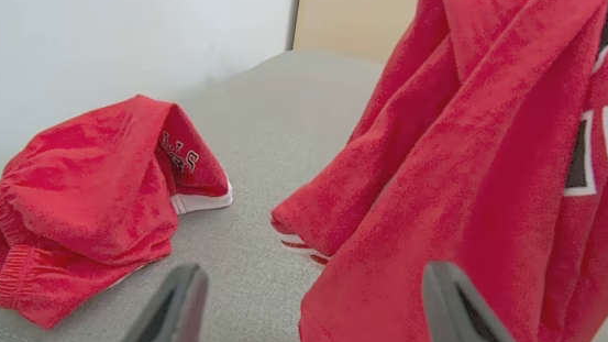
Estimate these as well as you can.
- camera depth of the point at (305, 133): 66 cm.
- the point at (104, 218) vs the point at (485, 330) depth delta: 28 cm.
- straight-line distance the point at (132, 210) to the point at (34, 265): 7 cm.
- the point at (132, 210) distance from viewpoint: 38 cm.
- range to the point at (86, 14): 74 cm.
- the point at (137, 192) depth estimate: 39 cm.
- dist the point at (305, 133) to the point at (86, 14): 35 cm.
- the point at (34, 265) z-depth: 35 cm.
